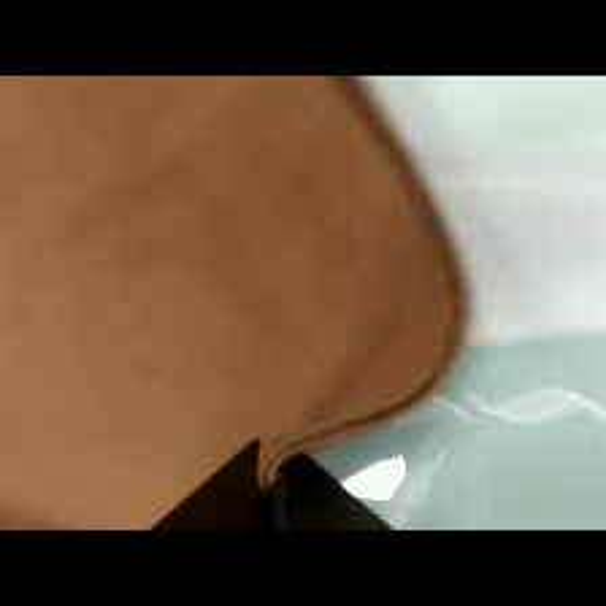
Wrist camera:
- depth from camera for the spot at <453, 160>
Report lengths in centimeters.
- around 15.5 cm
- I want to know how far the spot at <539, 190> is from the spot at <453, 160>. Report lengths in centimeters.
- around 2.2 cm
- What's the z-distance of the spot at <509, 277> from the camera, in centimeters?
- around 16.2 cm
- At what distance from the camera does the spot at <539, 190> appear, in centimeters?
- around 14.8 cm
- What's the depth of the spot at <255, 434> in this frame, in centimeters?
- around 22.1 cm
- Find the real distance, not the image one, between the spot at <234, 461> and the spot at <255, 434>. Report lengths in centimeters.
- around 4.6 cm
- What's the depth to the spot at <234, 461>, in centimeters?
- around 17.6 cm
